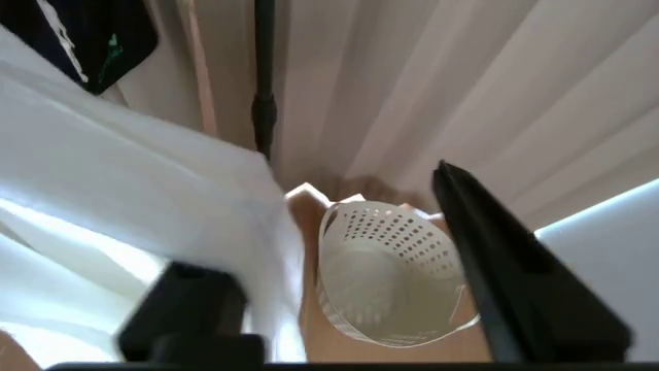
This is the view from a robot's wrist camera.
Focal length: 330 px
From the lens, the point at (x=390, y=115) is about 86 cm away.
Comparing the point at (x=556, y=129) with the point at (x=415, y=289), the nearer to the camera is the point at (x=556, y=129).
Depth-wise, of the point at (x=472, y=134) and the point at (x=305, y=190), the nearer is the point at (x=472, y=134).
In this photo, of the point at (x=390, y=101) and the point at (x=383, y=37), the one closer to the camera is the point at (x=383, y=37).
The vector from the point at (x=415, y=289) to the point at (x=472, y=134) has a length of 58 cm.
